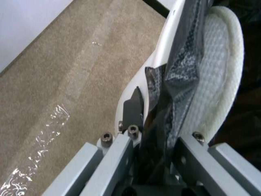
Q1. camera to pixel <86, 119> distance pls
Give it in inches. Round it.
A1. Maybe 18 inches.

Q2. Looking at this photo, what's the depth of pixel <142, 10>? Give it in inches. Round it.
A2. 35 inches, roughly.

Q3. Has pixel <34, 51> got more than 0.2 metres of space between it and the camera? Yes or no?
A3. yes

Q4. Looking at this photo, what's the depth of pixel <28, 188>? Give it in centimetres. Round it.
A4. That's 33 centimetres.

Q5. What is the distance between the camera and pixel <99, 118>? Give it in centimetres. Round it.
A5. Looks like 47 centimetres.

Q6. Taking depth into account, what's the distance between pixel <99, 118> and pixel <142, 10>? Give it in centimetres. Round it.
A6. Somewhere around 67 centimetres.

